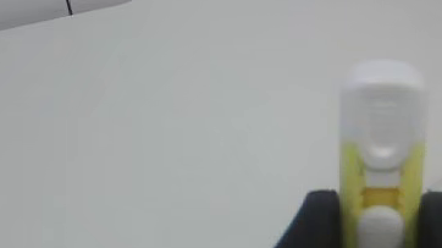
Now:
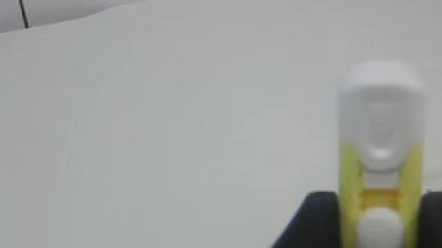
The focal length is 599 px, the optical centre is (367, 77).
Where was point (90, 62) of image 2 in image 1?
[131, 51]
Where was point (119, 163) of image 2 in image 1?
[162, 154]
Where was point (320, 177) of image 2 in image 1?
hidden
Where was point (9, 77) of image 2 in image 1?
[56, 66]
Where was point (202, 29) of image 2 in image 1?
[235, 16]
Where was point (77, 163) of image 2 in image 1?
[124, 154]
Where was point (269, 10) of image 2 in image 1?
out of view
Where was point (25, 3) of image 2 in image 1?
out of view
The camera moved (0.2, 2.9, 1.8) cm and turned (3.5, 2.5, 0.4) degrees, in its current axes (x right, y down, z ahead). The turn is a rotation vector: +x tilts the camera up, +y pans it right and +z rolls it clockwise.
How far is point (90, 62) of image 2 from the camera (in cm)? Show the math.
In image 1: (131, 51)
Lens distortion: small
Without the rotation = (131, 51) rotated by (-3.5, -2.5, -0.4) degrees = (100, 89)
Disparity in y = 89 - 62 = 27 px
Pixels from centre = 89 - 77 = 12 px
Depth = (focal length · move down - pixels from centre · move ahead) / disparity = (599 · 2.9 - 12 · 1.8) / 27 = (1737.1 - 21.6) / 27 = 1715.5 / 27 = 63.5 cm
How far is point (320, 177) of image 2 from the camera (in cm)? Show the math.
In image 1: hidden, so can't triangulate
Estimated depth ≈ 45.3 cm
